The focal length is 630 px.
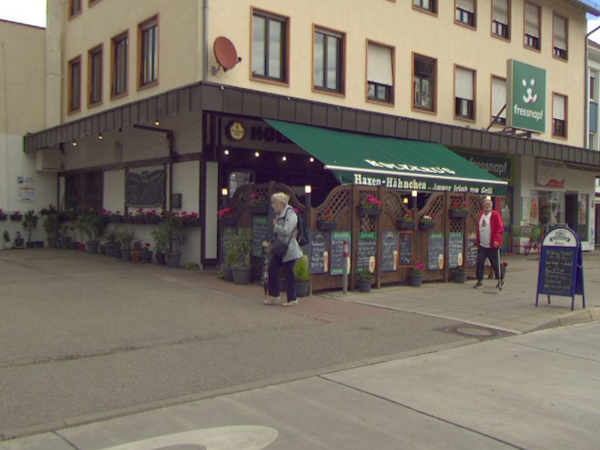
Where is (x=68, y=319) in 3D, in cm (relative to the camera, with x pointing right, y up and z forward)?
(-295, -116, 796)

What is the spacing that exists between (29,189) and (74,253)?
429cm

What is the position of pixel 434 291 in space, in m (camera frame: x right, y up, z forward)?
(2.43, -1.16, 11.36)

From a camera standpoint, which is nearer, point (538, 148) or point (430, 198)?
point (430, 198)

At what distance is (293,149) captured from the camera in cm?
1567

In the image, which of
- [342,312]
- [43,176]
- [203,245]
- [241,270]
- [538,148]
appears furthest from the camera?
[43,176]

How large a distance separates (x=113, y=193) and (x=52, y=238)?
4.15 metres

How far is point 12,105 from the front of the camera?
20.3m

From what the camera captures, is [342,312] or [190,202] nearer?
[342,312]

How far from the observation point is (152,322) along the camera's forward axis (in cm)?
798

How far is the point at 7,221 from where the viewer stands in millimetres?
20221

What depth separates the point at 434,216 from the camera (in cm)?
1287

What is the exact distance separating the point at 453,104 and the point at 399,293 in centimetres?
1096

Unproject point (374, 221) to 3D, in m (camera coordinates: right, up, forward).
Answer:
(1.39, 0.06, 11.74)

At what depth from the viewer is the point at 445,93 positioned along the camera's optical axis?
19948mm

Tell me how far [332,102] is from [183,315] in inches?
274

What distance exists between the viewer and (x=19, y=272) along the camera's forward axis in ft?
43.7

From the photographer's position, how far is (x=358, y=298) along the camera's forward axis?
33.7 ft

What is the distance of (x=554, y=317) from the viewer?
8756mm

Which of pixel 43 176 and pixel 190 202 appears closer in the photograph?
pixel 190 202

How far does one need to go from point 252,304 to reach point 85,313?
242 cm

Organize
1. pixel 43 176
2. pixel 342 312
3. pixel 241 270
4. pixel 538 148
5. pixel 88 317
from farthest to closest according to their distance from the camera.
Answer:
pixel 43 176, pixel 538 148, pixel 241 270, pixel 342 312, pixel 88 317

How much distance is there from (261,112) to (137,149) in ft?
17.0
